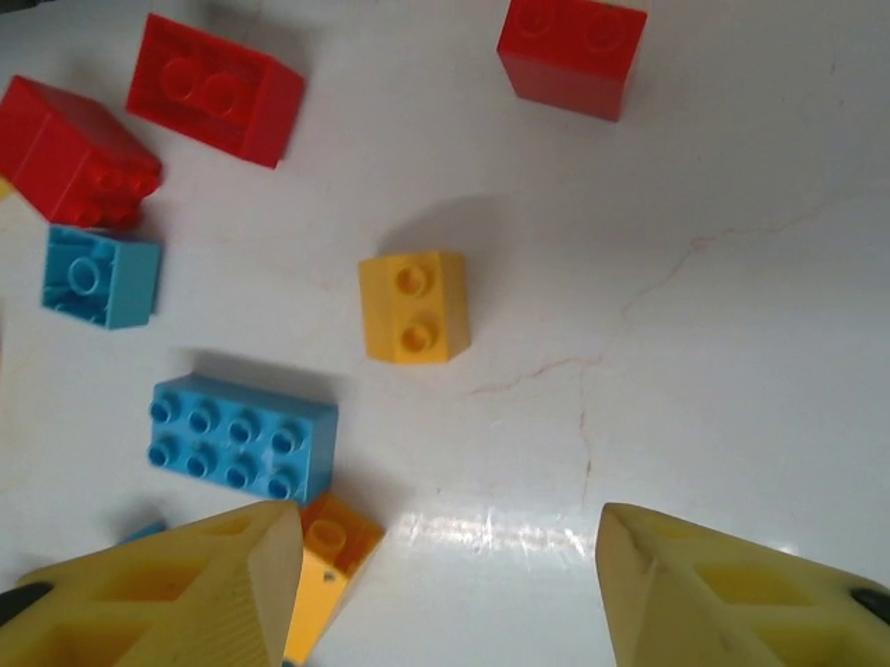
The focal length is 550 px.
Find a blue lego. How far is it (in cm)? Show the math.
Pixel: (227, 434)
Edge pixels: (151, 418), (332, 458)
Size in pixels = sqrt((332 - 151)^2 + (458 - 418)^2) = 185 px
Real size: about 6.5 cm
Depth = focal length * real size / size in pixels = 550 * 6.5 / 185 = 19.3 cm
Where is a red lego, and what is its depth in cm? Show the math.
Pixel: (566, 52)
Edge pixels: (502, 34), (631, 67)
Size in pixels = sqrt((631 - 502)^2 + (67 - 34)^2) = 133 px
Real size: about 3.1 cm
Depth = focal length * real size / size in pixels = 550 * 3.1 / 133 = 12.8 cm
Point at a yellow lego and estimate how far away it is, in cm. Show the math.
Pixel: (412, 292)
Edge pixels: (411, 255), (419, 363)
Size in pixels = sqrt((419 - 411)^2 + (363 - 255)^2) = 108 px
Real size: about 3.0 cm
Depth = focal length * real size / size in pixels = 550 * 3.0 / 108 = 15.3 cm
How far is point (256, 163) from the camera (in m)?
0.175
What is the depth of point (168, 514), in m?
0.222
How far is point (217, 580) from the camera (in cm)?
6.5
